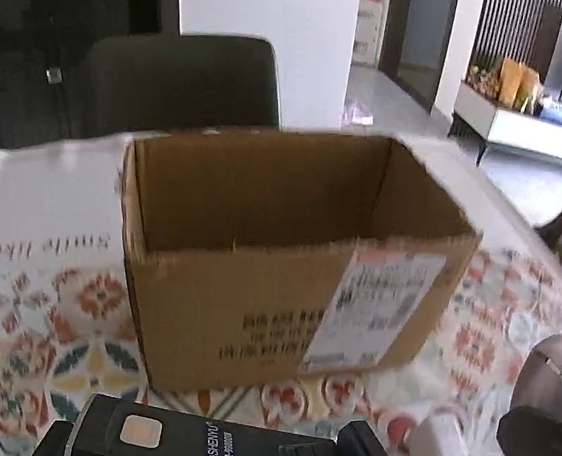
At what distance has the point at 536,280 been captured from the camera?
0.51 m

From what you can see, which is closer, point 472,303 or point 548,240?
point 472,303

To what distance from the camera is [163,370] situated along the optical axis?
293 millimetres

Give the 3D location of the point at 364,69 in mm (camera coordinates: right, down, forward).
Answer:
(755, -1395, 3601)

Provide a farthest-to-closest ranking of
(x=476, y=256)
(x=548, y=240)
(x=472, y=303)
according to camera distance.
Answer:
(x=548, y=240)
(x=476, y=256)
(x=472, y=303)

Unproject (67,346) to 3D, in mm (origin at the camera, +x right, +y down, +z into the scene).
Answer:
(-189, 102, 344)

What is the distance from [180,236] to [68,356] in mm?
151

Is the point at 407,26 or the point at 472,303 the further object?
the point at 407,26

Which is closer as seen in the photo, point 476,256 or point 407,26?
point 476,256

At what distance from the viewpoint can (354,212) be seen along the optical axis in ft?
1.39

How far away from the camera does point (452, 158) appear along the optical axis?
73.2cm

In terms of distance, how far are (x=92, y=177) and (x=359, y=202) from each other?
0.36 m

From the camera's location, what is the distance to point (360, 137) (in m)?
0.37

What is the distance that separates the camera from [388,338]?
33.0 cm

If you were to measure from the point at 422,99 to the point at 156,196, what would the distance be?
10.362 feet

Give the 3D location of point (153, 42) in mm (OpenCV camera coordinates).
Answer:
(-227, -368, 770)

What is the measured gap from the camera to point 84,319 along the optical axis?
1.220 ft

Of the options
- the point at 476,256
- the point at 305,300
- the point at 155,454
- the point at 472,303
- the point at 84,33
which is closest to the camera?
the point at 155,454

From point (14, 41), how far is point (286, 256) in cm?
154.5

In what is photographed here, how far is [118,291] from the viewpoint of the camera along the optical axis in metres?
0.40

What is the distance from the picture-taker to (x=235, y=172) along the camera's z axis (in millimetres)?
368

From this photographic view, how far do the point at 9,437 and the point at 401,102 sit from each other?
3211 mm

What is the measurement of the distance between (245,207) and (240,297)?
15.0 cm
